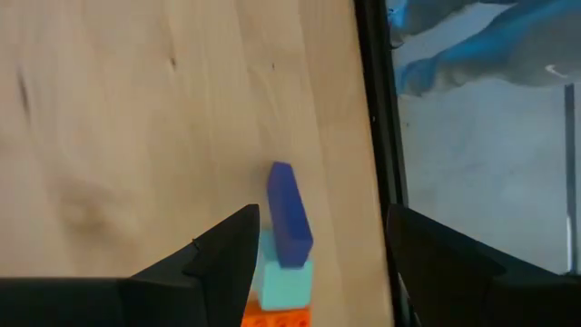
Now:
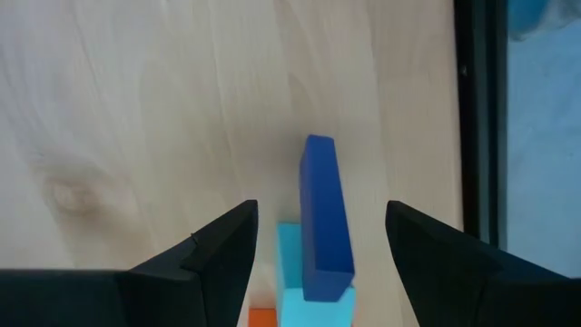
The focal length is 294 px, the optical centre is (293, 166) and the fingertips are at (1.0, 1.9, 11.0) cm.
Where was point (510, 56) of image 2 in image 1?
[401, 111]
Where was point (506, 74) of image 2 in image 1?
[399, 123]
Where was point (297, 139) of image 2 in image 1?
[264, 165]
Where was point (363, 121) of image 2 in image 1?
[310, 152]
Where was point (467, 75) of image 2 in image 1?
[376, 122]
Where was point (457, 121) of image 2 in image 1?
[372, 152]
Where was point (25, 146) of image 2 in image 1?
[45, 173]
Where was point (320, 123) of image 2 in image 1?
[280, 154]
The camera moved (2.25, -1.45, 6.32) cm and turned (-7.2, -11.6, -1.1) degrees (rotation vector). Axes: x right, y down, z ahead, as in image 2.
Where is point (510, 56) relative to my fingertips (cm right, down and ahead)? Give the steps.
Same point in image 1: (401, 111)
Lens distortion: small
With the camera's turn undone = (401, 111) rotated by (7.2, 11.6, 1.1) degrees = (482, 66)
Disparity in x = 482 - 510 = -28 px
Pixels from centre = 482 - 293 = 189 px
Depth = (focal length · move right - pixels from centre · move ahead) / disparity = (294 · 2.25 - 189 · 6.32) / (-28) = (661.5 - 1194.48) / (-28) = -532.98 / (-28) = 19.0 cm
Right of the camera ≈ 14.3 cm
Down from the camera ≈ -7.1 cm
From the fingertips = (right, down, depth) - fingertips = (14.3, -7.1, 19.0) - (1.0, 1.9, 11.0) = (13.3, -9.0, 8.0) cm
Between the fingers? no
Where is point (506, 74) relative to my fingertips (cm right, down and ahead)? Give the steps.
Same point in image 1: (399, 123)
Lens distortion: small
With the camera's turn undone = (399, 123) rotated by (7.2, 11.6, 1.1) degrees = (478, 81)
Disparity in x = 478 - 506 = -28 px
Pixels from centre = 478 - 293 = 185 px
Depth = (focal length · move right - pixels from centre · move ahead) / disparity = (294 · 2.25 - 185 · 6.32) / (-28) = (661.5 - 1169.2) / (-28) = -507.7 / (-28) = 18.1 cm
Right of the camera ≈ 13.3 cm
Down from the camera ≈ -5.7 cm
From the fingertips = (right, down, depth) - fingertips = (13.3, -5.7, 18.1) - (1.0, 1.9, 11.0) = (12.3, -7.6, 7.1) cm
Between the fingers? no
